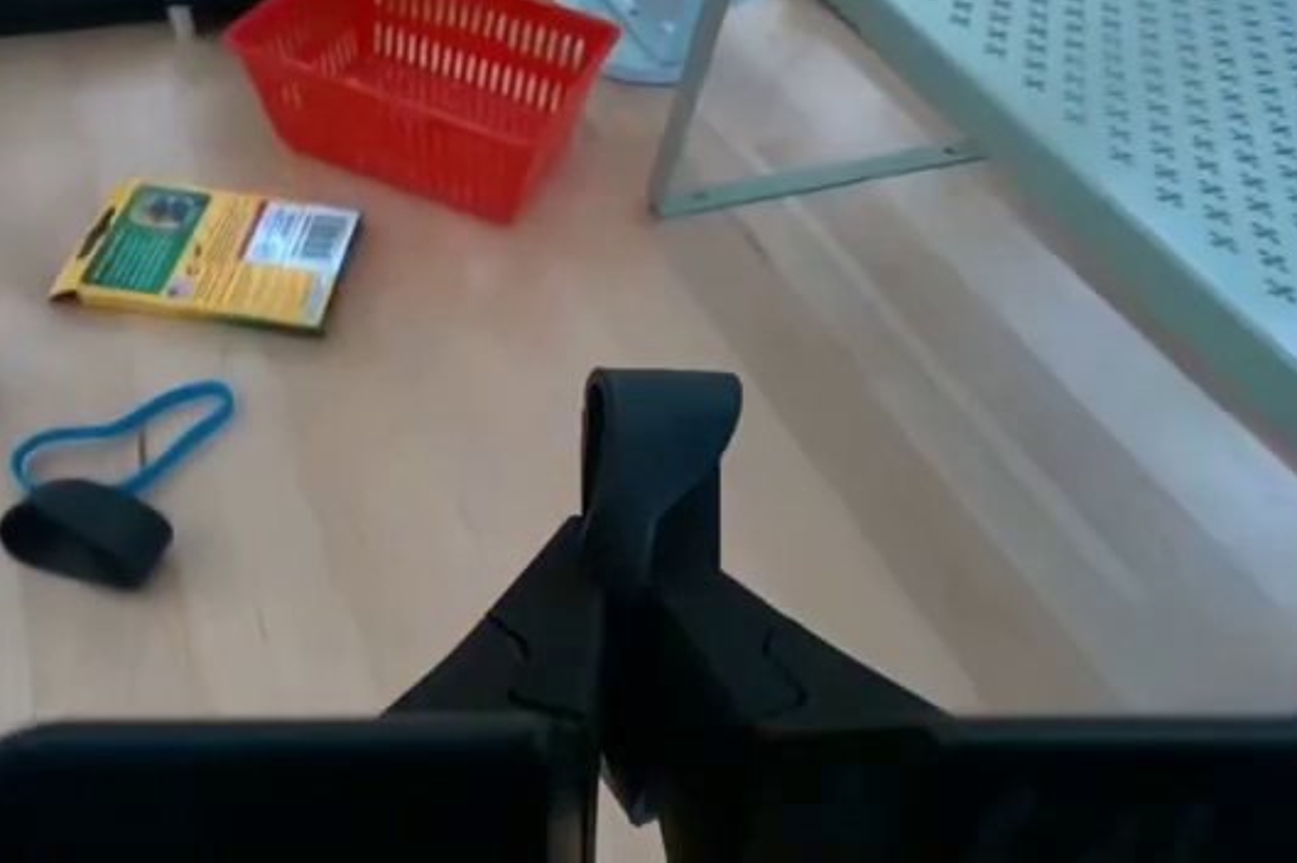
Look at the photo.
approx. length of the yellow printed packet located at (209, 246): 10.7 cm
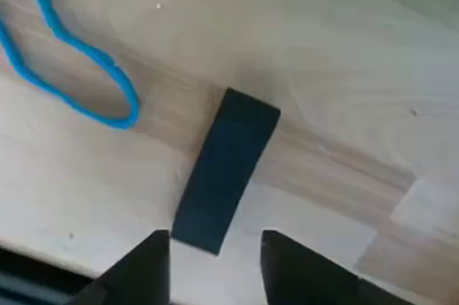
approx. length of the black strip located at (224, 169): 5.8 cm
